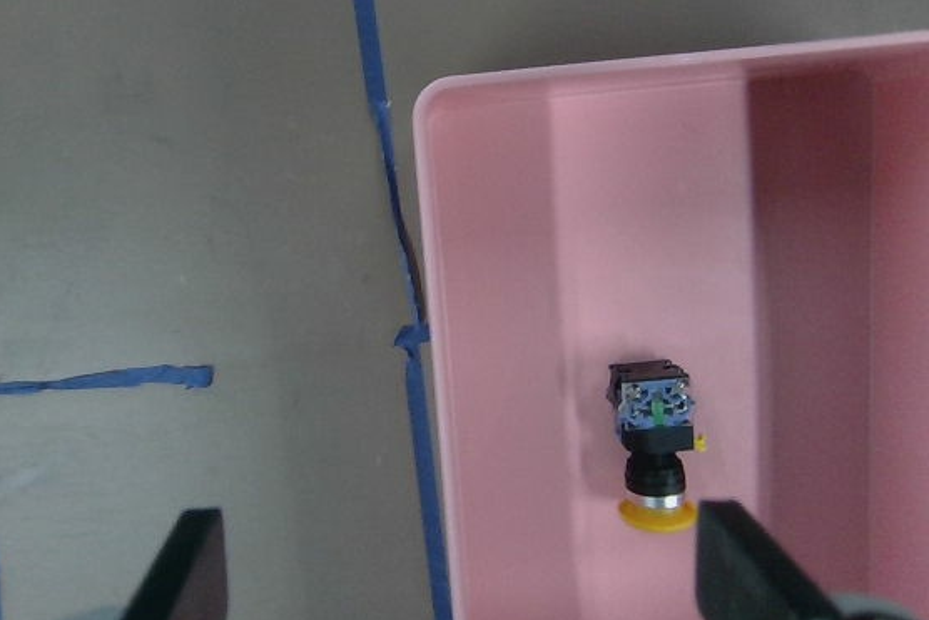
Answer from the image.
Question: Please estimate how far the button at 654,448 lies ahead of the gripper tips along its pointing axis.
Answer: 0.202 m

Question: In this picture, the button at 654,448 is left of the gripper or right?
Answer: Right

